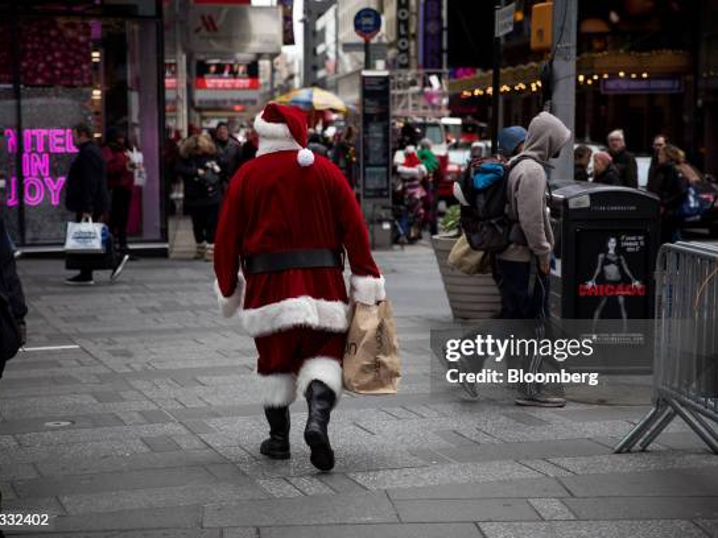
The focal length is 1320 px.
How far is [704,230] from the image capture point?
24.1 metres

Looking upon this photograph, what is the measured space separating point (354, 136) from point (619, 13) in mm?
27260

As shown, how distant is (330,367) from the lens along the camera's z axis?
21.1ft

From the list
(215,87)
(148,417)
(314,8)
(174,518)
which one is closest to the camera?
(174,518)

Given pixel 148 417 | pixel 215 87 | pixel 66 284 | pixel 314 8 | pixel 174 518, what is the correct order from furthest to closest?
1. pixel 215 87
2. pixel 314 8
3. pixel 66 284
4. pixel 148 417
5. pixel 174 518

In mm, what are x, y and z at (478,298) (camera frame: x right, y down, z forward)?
(967, 240, 10673)

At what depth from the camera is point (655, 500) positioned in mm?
5829

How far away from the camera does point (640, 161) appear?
25927mm

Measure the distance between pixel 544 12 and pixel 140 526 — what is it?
297 inches

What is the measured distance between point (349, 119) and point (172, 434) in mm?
26397

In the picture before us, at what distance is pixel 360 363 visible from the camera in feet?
20.9

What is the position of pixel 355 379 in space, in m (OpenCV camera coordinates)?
(-0.02, 0.53, 6.35)

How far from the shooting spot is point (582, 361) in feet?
29.9

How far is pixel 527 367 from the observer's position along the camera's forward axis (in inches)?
324

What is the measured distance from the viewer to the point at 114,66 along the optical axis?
18981 millimetres

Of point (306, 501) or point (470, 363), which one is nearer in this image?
point (306, 501)

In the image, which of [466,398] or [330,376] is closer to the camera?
[330,376]

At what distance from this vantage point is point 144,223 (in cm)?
1873

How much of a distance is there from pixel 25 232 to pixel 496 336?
11113 millimetres

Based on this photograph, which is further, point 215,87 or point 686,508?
point 215,87

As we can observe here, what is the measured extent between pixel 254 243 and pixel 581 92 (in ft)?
149

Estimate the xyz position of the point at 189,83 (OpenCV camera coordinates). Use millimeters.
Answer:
(-5085, -5560, 39526)

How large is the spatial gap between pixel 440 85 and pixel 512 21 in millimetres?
33915
